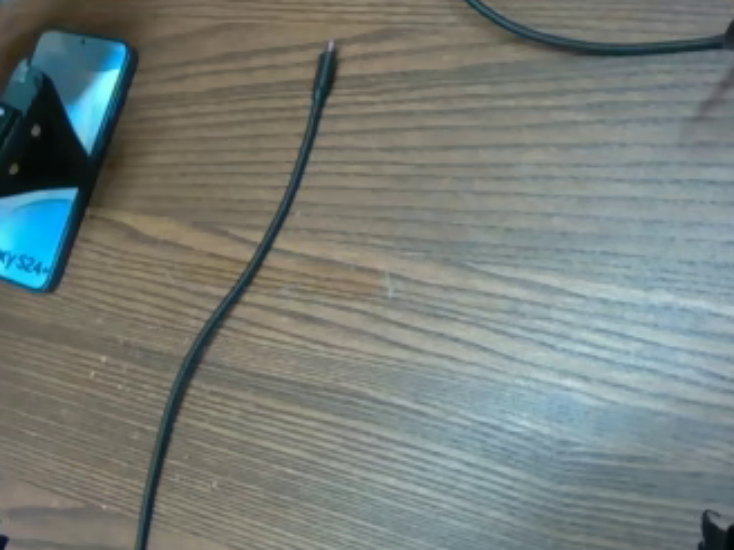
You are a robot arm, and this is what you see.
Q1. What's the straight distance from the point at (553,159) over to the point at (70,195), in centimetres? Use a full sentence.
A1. The Euclidean distance from the point at (553,159) to the point at (70,195) measures 27.3 centimetres.

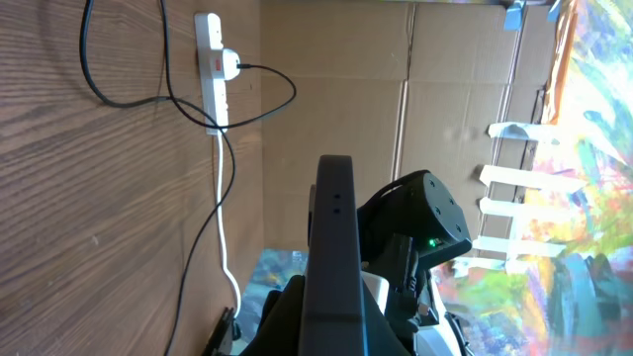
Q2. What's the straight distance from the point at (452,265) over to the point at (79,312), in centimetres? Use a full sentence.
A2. The Euclidean distance from the point at (452,265) to the point at (79,312) measures 108.3 centimetres.

